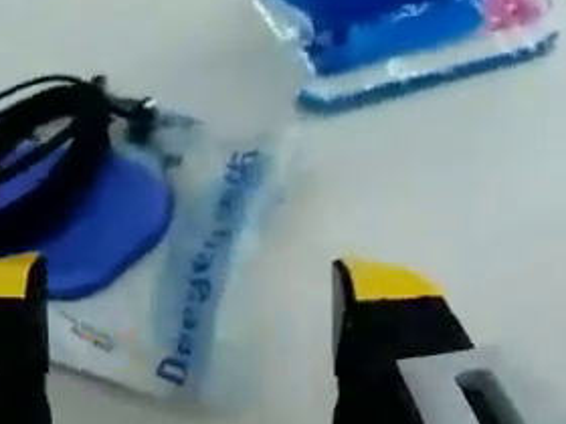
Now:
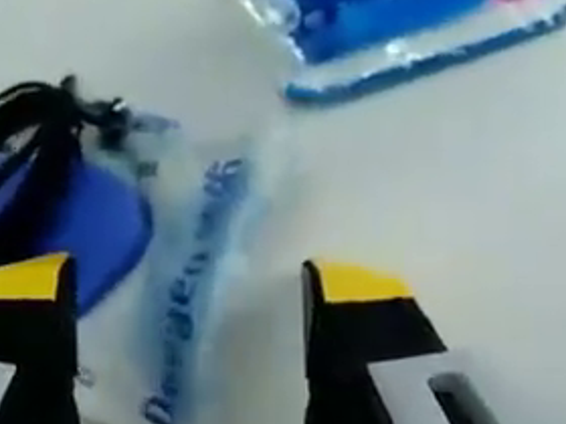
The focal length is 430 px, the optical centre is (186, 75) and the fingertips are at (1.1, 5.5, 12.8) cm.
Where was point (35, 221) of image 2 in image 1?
[61, 204]
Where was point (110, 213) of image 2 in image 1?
[135, 198]
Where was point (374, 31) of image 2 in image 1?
[377, 50]
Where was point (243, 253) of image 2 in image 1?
[258, 233]
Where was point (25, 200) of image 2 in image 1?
[52, 185]
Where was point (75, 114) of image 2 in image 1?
[106, 107]
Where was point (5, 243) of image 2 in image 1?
[33, 217]
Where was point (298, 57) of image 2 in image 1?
[310, 69]
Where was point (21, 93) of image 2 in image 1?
[52, 86]
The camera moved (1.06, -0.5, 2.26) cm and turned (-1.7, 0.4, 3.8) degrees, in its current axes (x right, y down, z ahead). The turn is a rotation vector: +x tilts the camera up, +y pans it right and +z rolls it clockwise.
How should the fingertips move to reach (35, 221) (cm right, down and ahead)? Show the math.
Match in image 1: (61, 204)
Lens distortion: too large to triangulate
Depth by eye: about 16.5 cm
Right of the camera: about -6.3 cm
Down from the camera: about 6.1 cm
From the fingertips = (right, down, depth) - fingertips = (-6.3, 6.1, 16.5) - (1.1, 5.5, 12.8) = (-7.4, 0.6, 3.7) cm
Between the fingers? no
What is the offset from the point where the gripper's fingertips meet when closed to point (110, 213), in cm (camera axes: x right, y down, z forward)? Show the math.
Match in image 1: (135, 198)
Lens distortion: too large to triangulate
Depth by eye: about 15.5 cm
Right of the camera: about -2.9 cm
Down from the camera: about 5.2 cm
From the fingertips = (right, down, depth) - fingertips = (-2.9, 5.2, 15.5) - (1.1, 5.5, 12.8) = (-4.0, -0.3, 2.7) cm
Between the fingers? no
